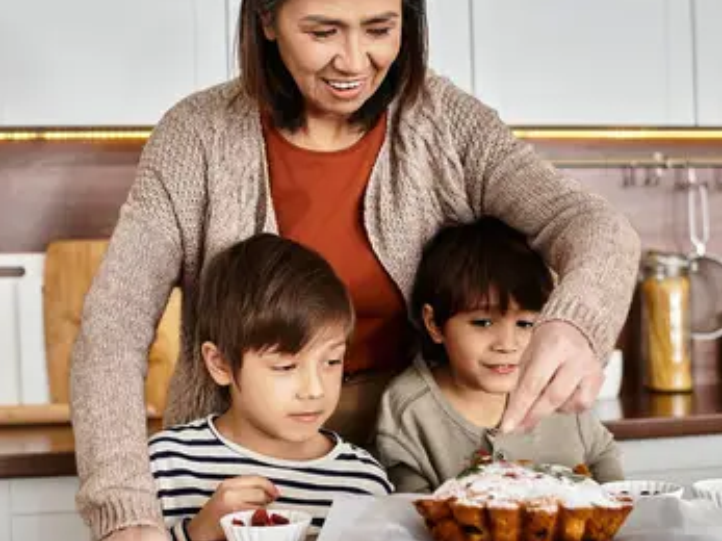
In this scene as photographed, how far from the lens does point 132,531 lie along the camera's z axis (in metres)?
1.03

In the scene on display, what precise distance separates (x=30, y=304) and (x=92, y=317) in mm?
1147

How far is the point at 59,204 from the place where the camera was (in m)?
2.46

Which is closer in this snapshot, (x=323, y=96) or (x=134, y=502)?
(x=134, y=502)

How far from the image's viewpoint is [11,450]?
6.44ft

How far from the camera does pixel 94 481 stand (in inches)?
43.6

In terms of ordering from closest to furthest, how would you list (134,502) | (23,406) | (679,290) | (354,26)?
1. (134,502)
2. (354,26)
3. (23,406)
4. (679,290)

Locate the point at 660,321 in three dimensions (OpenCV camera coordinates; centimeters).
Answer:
(61, 10, 264)

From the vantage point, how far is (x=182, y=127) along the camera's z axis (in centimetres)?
147

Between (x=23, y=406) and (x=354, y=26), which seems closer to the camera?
(x=354, y=26)

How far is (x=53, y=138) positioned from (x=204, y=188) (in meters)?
1.09

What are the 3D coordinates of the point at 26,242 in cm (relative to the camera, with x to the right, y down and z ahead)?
(-65, -5, 245)

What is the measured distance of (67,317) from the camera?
234 cm

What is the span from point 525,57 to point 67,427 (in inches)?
43.6

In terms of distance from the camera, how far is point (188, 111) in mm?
1490

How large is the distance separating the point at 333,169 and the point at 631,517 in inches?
23.9

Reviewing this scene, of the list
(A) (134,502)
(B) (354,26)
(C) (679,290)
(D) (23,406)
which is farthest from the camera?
(C) (679,290)

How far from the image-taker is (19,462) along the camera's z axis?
193 cm

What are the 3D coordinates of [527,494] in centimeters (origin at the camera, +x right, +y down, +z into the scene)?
(12, 17, 95)

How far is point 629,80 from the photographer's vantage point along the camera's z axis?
2.55 meters

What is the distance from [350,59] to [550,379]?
1.50ft

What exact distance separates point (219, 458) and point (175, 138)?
0.37 metres
